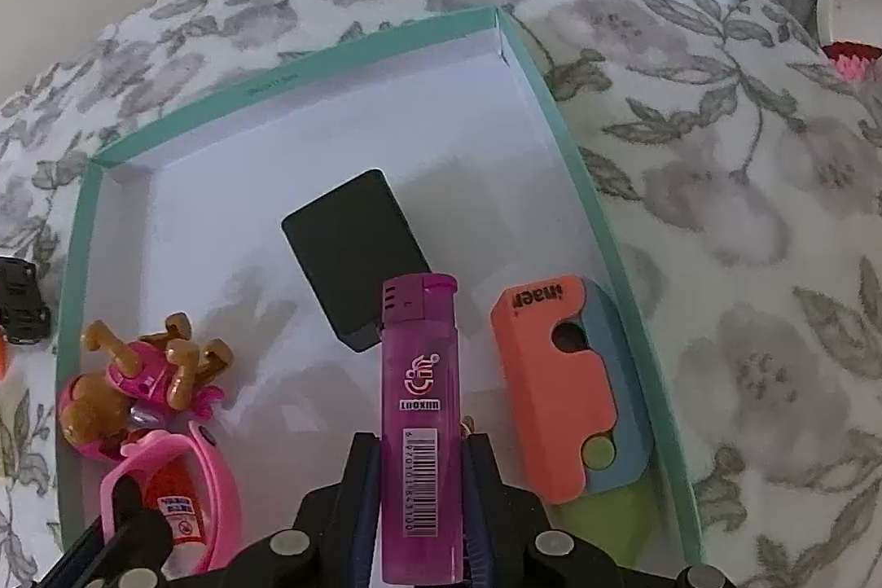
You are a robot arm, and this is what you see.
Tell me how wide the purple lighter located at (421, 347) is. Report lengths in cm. 2.0 cm
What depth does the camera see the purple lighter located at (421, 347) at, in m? 0.130 m
